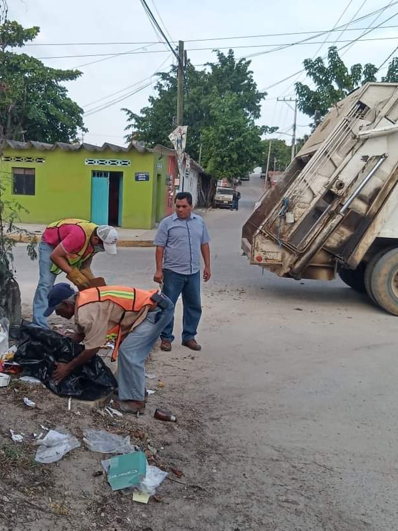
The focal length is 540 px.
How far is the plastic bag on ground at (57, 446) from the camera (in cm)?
313.5
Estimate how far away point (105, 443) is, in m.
3.258
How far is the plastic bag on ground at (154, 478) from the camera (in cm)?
291.8
